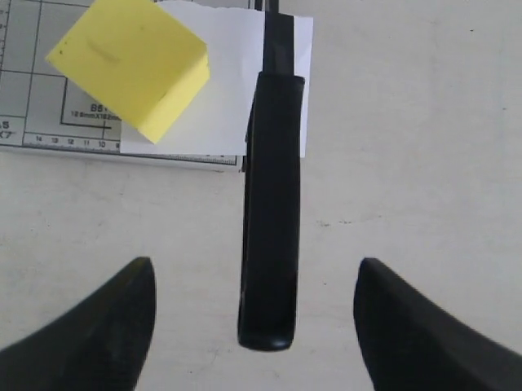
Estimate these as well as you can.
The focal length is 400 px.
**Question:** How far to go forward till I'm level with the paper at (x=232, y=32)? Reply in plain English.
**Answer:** The paper at (x=232, y=32): 7.7 in.

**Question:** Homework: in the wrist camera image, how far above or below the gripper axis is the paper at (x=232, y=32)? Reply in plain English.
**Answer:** Roughly 2.8 in up.

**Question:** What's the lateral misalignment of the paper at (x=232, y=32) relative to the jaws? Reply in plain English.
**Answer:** Maybe 0.6 in to the left.

